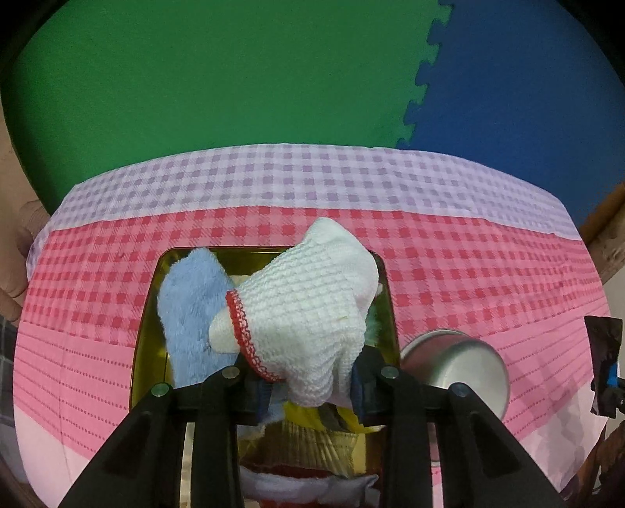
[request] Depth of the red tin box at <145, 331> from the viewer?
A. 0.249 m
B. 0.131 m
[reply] B. 0.131 m
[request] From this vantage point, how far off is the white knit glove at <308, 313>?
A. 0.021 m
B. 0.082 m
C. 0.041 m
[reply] B. 0.082 m
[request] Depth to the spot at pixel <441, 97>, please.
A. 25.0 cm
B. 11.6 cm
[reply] A. 25.0 cm
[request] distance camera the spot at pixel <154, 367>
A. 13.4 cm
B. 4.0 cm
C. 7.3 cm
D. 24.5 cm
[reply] A. 13.4 cm
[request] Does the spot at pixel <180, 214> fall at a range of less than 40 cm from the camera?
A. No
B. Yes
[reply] B. Yes
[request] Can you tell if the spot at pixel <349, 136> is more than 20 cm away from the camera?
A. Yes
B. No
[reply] A. Yes
